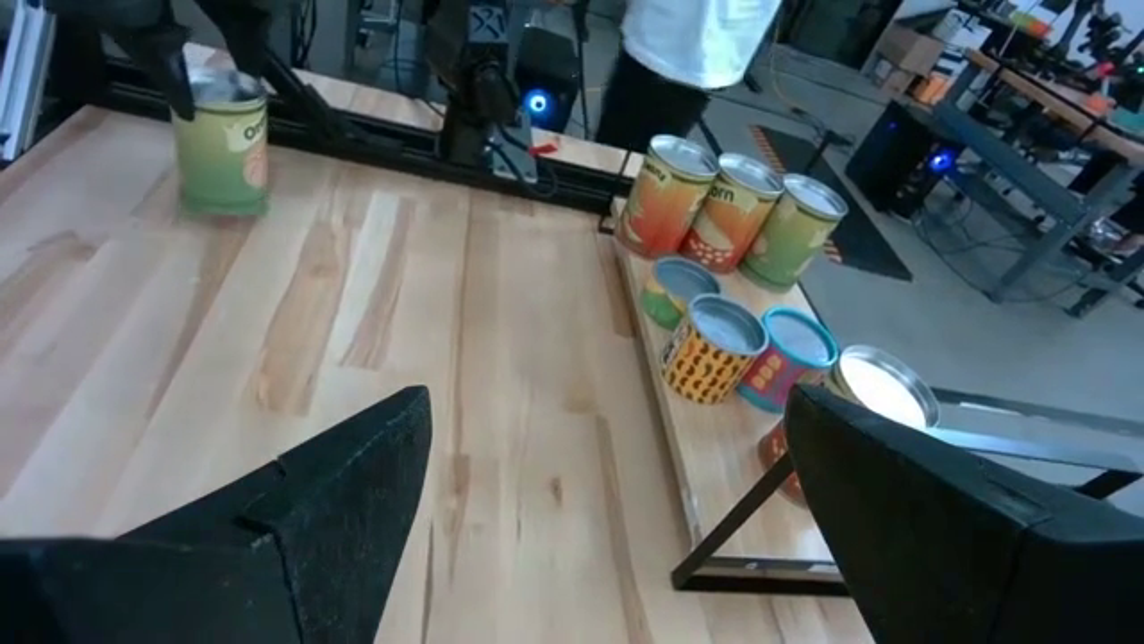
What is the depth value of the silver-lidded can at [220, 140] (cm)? roughly 46.2 cm
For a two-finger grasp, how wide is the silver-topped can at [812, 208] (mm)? roughly 59 mm
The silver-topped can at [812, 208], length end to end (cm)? roughly 11.2 cm
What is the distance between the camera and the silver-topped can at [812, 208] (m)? roughly 0.536 m
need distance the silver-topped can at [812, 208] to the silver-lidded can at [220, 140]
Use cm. roughly 51.1 cm
